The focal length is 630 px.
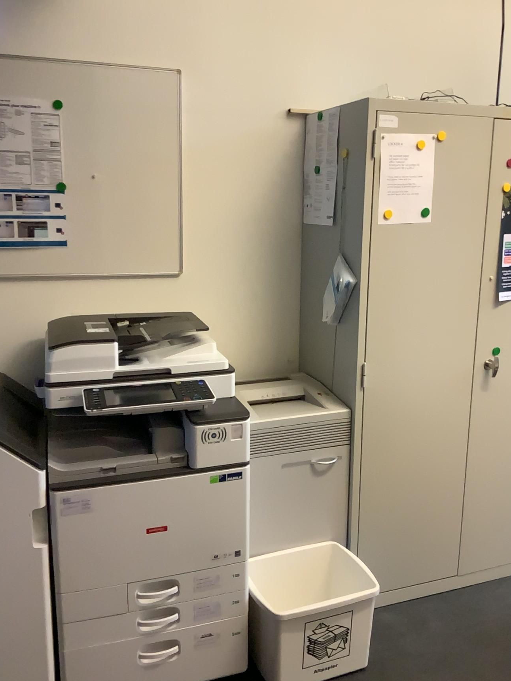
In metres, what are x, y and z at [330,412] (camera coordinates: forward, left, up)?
(2.25, -0.27, -0.26)

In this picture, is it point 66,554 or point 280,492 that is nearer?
point 66,554

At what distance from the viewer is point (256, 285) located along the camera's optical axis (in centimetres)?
260

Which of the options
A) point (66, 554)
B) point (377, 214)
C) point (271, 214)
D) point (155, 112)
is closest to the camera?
point (66, 554)

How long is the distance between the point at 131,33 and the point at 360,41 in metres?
0.93

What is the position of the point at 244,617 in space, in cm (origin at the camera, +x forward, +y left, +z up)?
(208, 4, -90)

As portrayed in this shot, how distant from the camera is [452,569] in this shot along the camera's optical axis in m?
2.61

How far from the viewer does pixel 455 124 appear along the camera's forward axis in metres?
2.16

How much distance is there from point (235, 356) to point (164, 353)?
652mm

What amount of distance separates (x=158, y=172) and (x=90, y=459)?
109 centimetres

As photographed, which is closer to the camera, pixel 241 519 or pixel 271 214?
pixel 241 519

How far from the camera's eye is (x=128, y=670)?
1970 mm

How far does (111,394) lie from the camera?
6.17ft

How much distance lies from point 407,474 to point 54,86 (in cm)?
190

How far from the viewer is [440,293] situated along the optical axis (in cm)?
230

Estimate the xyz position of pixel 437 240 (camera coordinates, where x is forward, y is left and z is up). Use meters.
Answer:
(2.25, -0.65, 0.36)

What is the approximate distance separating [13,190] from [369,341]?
135cm

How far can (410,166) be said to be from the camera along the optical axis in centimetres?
214

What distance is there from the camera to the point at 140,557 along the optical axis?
74.8 inches

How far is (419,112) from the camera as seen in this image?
212cm

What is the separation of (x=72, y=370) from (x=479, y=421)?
156cm

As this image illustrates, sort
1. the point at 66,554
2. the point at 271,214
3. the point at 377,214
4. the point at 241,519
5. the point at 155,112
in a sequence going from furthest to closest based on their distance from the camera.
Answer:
the point at 271,214
the point at 155,112
the point at 377,214
the point at 241,519
the point at 66,554

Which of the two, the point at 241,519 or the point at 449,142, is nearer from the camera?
the point at 241,519
